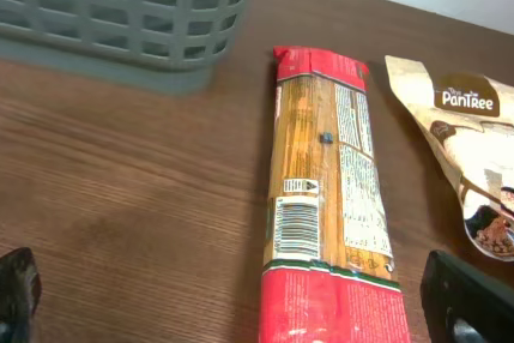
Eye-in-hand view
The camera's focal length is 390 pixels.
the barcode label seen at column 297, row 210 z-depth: 23.9 cm.
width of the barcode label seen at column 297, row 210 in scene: 2.6 cm.
